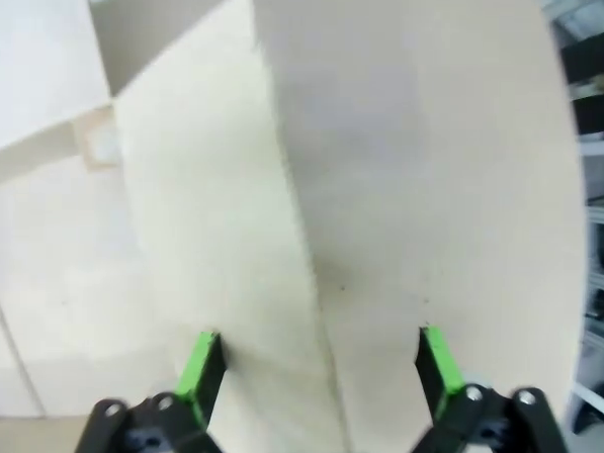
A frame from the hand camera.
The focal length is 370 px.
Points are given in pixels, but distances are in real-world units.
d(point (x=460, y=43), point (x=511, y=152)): 0.114 metres
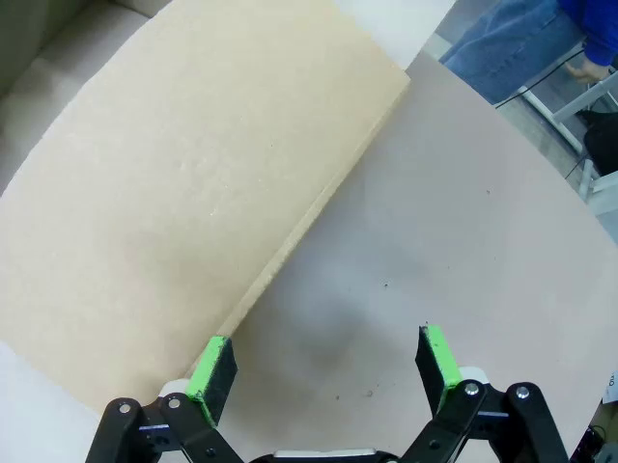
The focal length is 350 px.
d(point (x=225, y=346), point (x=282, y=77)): 0.123 metres
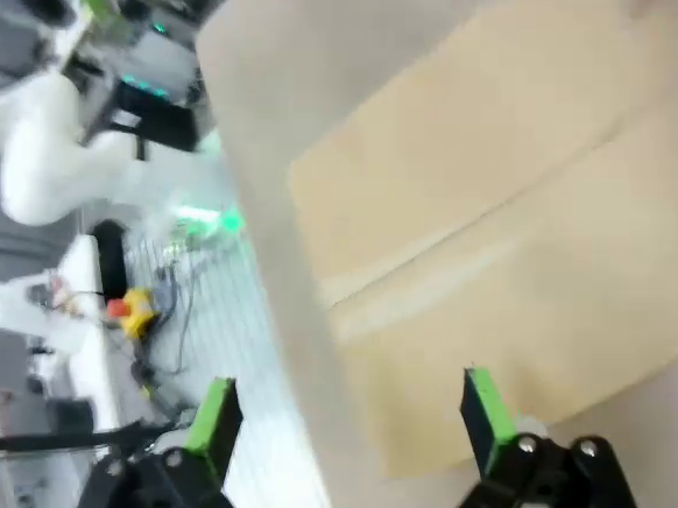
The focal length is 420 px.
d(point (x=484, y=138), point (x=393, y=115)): 0.070 metres
